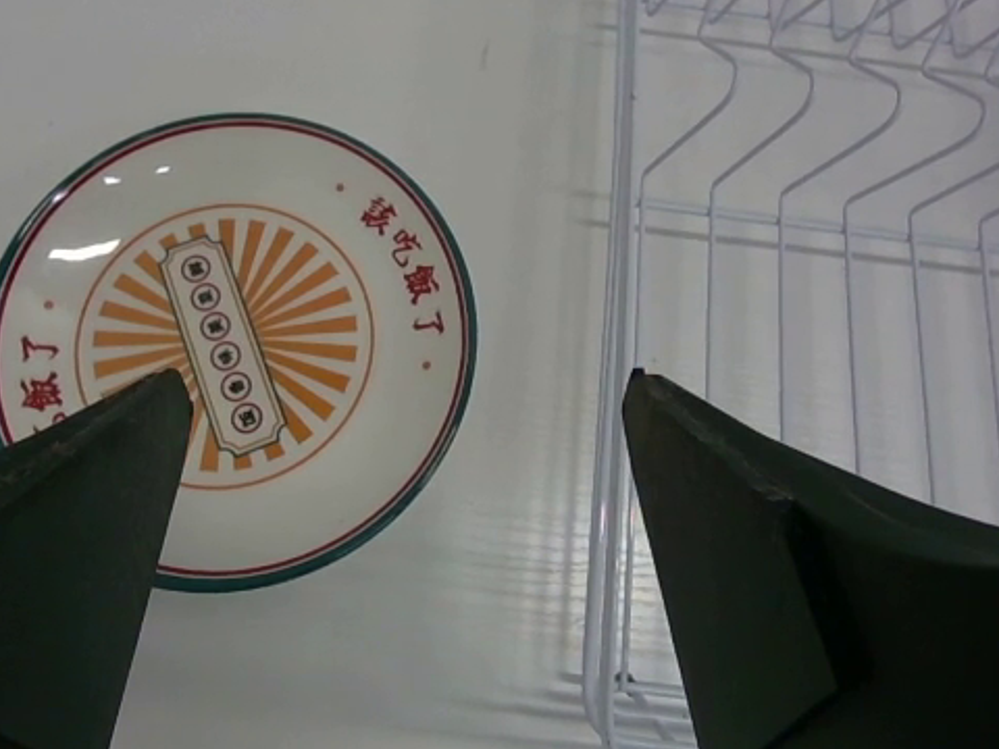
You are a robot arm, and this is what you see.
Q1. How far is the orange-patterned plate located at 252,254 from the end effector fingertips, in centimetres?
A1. 22.5

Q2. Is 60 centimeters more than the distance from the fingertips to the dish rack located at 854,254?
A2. yep

